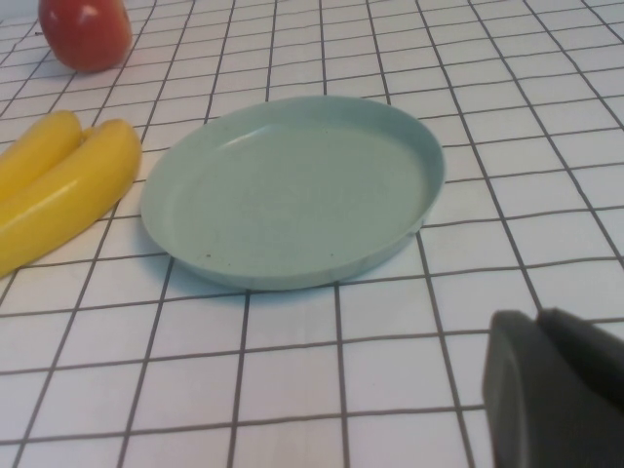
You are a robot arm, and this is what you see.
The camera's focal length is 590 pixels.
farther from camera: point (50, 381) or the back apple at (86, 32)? The back apple at (86, 32)
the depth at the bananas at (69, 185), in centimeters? 37.7 cm
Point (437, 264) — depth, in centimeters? 33.4 cm
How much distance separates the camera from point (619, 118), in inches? 16.5 in
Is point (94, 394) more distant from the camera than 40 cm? No
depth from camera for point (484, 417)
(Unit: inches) 10.2 in
